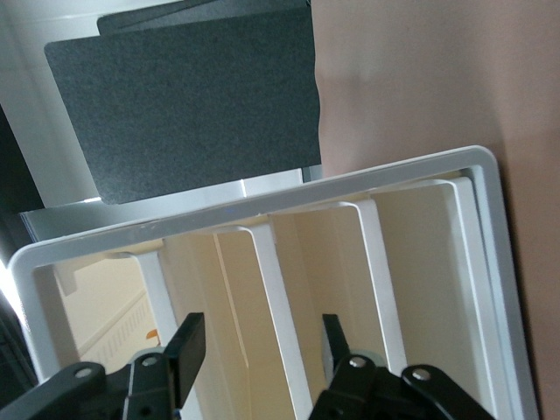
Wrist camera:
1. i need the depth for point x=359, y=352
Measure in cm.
12.2 centimeters.
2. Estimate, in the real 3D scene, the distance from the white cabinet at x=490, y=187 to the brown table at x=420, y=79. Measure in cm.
12.0 centimeters.
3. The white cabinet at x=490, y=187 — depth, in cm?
21.4 centimeters.
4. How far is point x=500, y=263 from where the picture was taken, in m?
0.218 meters.
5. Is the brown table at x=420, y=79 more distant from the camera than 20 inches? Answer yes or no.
No.
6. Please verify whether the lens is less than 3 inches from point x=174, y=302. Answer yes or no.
No.
